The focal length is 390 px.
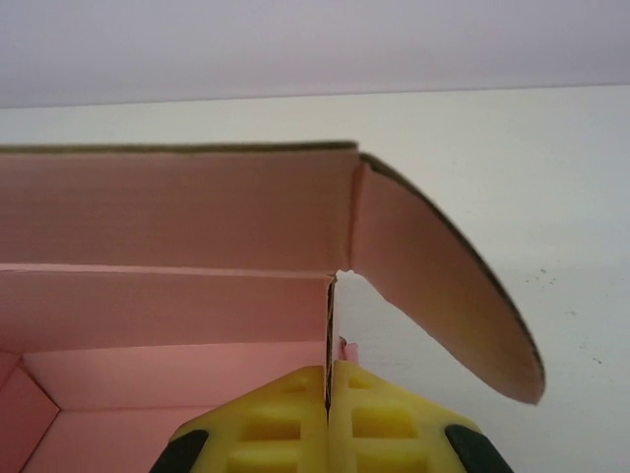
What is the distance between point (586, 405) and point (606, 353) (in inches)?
1.31

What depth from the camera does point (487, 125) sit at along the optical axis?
35.8 centimetres

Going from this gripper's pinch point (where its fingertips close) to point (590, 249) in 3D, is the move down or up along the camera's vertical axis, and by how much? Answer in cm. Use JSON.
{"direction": "up", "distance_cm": 2.7}

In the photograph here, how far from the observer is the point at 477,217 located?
26.6 centimetres

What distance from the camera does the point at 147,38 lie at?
425 mm

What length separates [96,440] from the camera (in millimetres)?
171

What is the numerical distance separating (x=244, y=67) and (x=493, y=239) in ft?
1.106

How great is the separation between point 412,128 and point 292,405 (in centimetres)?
33.5

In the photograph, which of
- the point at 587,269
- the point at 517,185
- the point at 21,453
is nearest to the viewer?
the point at 21,453

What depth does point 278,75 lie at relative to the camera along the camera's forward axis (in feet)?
1.449

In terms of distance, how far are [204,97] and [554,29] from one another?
1.268ft

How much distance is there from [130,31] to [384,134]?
0.306m

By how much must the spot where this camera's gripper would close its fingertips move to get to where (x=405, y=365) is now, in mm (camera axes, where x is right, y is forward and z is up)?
(43, 97, -28)

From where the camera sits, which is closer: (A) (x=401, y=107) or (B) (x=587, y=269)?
(B) (x=587, y=269)

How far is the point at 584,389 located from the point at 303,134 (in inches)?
11.49

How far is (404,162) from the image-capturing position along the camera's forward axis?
0.323 m

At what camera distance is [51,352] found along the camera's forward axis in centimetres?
15.4

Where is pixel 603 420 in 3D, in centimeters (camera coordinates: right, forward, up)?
(12.4, 16.5, -7.9)

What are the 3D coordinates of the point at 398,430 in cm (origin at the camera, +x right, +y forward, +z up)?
(1.5, 7.2, -3.6)

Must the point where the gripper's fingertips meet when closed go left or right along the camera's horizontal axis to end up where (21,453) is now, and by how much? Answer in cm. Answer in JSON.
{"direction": "left", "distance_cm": 12.8}

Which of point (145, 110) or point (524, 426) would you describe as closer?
point (524, 426)

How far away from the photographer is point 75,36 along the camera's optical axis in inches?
16.91

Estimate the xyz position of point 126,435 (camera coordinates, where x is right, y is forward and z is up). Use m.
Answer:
(-0.086, 0.171, -0.089)

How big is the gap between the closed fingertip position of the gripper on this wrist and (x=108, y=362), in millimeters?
106

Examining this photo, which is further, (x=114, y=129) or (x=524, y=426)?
(x=114, y=129)

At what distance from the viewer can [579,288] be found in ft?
0.709

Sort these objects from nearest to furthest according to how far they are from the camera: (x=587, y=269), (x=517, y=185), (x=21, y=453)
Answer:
(x=21, y=453)
(x=587, y=269)
(x=517, y=185)
